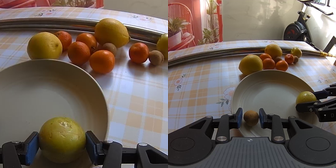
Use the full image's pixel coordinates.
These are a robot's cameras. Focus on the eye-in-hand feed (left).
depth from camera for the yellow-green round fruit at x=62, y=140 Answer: 4.5 in
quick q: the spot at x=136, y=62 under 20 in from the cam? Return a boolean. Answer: true
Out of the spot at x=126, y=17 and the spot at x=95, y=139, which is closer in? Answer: the spot at x=95, y=139
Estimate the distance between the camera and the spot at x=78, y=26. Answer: 12.8 in
